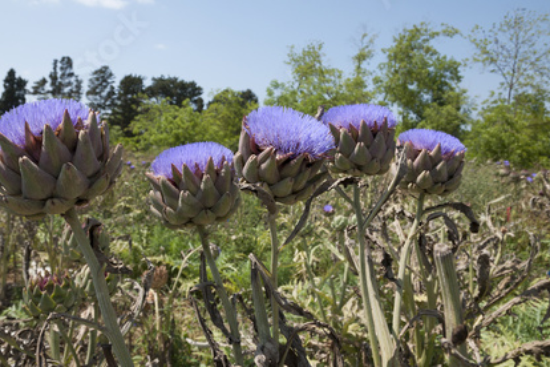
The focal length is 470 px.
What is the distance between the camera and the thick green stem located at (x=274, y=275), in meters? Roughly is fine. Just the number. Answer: 0.68
